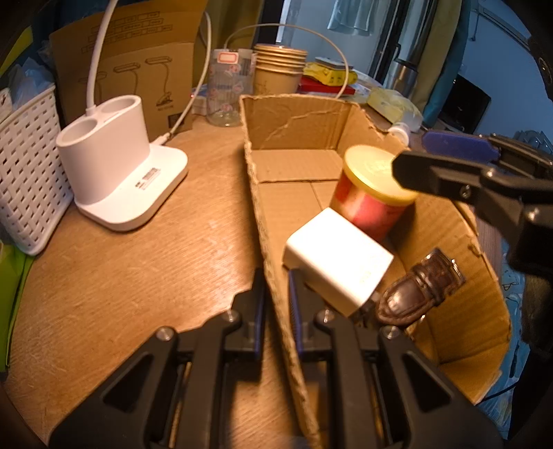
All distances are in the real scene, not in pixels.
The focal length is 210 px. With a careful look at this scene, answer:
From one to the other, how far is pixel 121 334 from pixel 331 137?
26.7 centimetres

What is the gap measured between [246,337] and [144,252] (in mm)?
102

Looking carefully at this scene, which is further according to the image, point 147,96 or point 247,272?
point 147,96

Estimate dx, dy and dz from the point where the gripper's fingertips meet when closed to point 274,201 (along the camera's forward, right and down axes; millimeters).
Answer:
(47, 2, -52)

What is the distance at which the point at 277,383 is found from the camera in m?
0.093

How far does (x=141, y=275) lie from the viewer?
0.118m

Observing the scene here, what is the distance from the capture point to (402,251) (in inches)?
5.95

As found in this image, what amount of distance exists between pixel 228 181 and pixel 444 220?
179mm

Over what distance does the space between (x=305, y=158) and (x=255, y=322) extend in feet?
0.604

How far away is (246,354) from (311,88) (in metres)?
0.442

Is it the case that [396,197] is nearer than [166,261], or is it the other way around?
[396,197]

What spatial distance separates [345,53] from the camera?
1410 mm

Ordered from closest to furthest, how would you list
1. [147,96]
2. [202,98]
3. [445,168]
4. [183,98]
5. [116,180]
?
[445,168]
[116,180]
[147,96]
[183,98]
[202,98]

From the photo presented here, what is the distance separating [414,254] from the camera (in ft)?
0.457

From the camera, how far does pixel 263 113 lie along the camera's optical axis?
0.189 m

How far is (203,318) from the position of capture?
11.0 centimetres

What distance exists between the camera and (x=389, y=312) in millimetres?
69

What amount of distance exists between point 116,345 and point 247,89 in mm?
283

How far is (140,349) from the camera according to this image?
54mm

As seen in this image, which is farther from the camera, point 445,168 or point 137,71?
point 137,71

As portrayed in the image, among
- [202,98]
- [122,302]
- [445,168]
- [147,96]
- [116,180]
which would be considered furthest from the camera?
[202,98]

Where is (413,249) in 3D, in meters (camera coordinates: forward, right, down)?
(0.141, 0.111, 0.021)

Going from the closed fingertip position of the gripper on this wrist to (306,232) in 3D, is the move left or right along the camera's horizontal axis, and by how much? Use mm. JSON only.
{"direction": "right", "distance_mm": 20}

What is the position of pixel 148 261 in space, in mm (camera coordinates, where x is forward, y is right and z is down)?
(126, -86, 26)

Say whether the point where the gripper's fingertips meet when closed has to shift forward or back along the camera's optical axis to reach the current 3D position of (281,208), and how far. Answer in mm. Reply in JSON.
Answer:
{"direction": "forward", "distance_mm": 43}

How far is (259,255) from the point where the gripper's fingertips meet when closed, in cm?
2.1

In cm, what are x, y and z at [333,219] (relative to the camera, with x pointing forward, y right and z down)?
(13.3, 3.8, -0.2)
